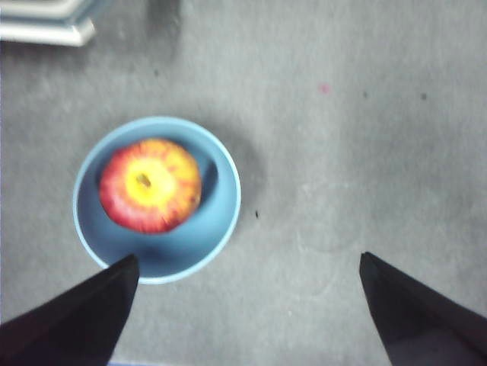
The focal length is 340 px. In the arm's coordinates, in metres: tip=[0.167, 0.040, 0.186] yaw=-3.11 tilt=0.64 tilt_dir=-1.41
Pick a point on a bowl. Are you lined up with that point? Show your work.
Bowl: at (213, 229)
Going straight down, the gripper lands at: (268, 269)
Offset right in the image ~ -0.042 m
Offset up in the image ~ 0.029 m
Image right, in the arm's axes = (cos(yaw), sin(yaw)) = (cos(-3.11), sin(-3.11)) = (-1.000, -0.032)
Image up, in the arm's axes = (-sin(yaw), cos(yaw)) = (0.032, -1.000)
Move = offset right * image right + offset up * image up = -0.042 * (-1.000, -0.032) + 0.029 * (0.032, -1.000) = (0.043, -0.028) m
Target = tip + move = (0.167, 0.040) + (0.043, -0.028) = (0.210, 0.012) m
Distance to move = sqrt(0.043**2 + (-0.028)**2) = 0.051 m
Lined up (within 0.02 m)? 0.051 >= 0.02, so no
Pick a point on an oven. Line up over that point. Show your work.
Oven: at (46, 27)
Going straight down, the gripper lands at: (268, 269)
Offset right in the image ~ -0.143 m
Offset up in the image ~ 0.154 m
Image right, in the arm's axes = (cos(yaw), sin(yaw)) = (cos(-3.11), sin(-3.11)) = (-1.000, -0.032)
Image up, in the arm's axes = (-sin(yaw), cos(yaw)) = (0.032, -1.000)
Move = offset right * image right + offset up * image up = -0.143 * (-1.000, -0.032) + 0.154 * (0.032, -1.000) = (0.148, -0.149) m
Target = tip + move = (0.167, 0.040) + (0.148, -0.149) = (0.315, -0.109) m
Distance to move = sqrt(0.148**2 + (-0.149)**2) = 0.210 m
Already lined up (within 0.02 m)? 0.210 >= 0.02, so no
